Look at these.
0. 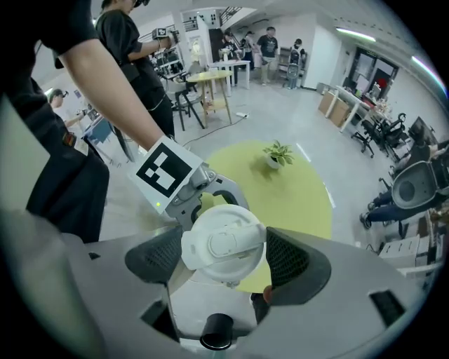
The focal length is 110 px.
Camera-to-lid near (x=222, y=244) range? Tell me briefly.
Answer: Close to 10 centimeters.
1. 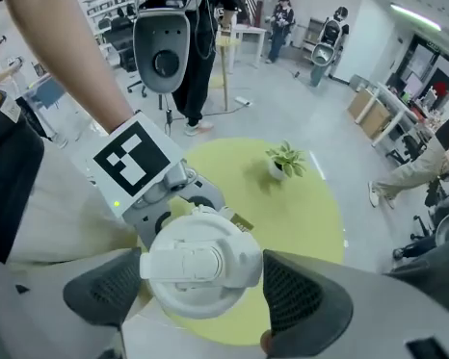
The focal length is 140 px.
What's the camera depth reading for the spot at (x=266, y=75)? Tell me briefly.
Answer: 230 centimeters, roughly.
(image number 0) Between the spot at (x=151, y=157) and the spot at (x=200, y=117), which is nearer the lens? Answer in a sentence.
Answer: I'd say the spot at (x=151, y=157).
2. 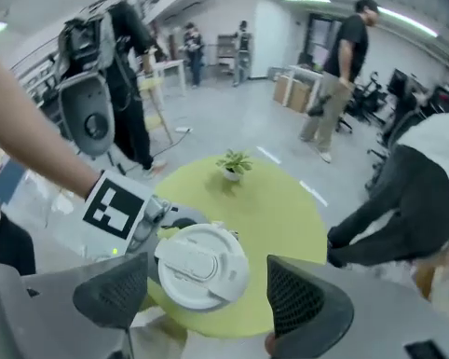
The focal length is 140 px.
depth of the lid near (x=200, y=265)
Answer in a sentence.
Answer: I'd say 12 centimeters.
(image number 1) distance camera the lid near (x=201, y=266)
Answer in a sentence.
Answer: I'd say 10 centimeters.
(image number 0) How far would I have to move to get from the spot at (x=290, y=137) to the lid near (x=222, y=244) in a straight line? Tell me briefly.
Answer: Estimated: 173 centimeters.
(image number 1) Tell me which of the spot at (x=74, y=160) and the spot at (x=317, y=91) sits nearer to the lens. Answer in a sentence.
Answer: The spot at (x=74, y=160) is the nearer one.
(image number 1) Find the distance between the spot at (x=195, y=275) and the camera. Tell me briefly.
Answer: Roughly 10 centimeters from the viewpoint.
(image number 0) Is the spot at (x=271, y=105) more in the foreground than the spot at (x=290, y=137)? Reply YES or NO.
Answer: NO
